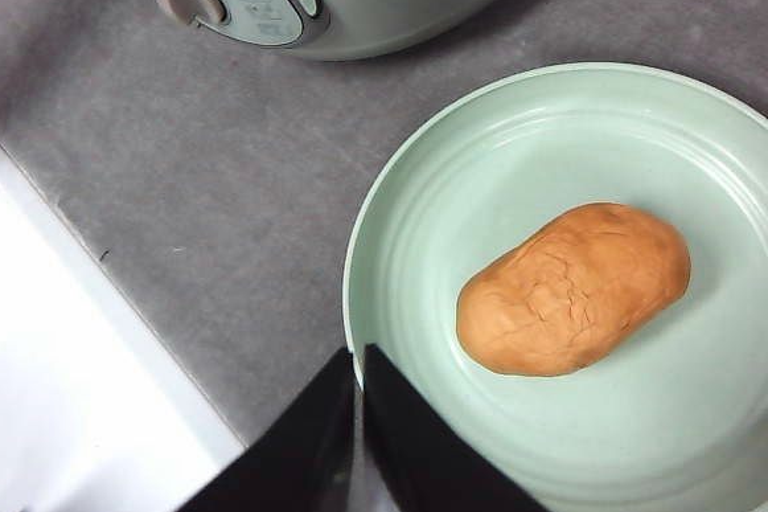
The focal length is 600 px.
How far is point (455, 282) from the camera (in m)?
0.28
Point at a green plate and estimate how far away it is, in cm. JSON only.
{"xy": [649, 439], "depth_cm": 24.0}
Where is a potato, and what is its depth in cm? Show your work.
Position in the image: (549, 310)
Endpoints: (476, 360), (669, 224)
Size in the image = sqrt((669 - 476)^2 + (360 - 224)^2) = 236 px
True size ≈ 8.7 cm
Distance from the camera = focal length * true size / size in the image = 600 * 8.7 / 236 = 22.1 cm
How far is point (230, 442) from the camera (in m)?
0.30
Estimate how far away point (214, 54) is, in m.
0.38
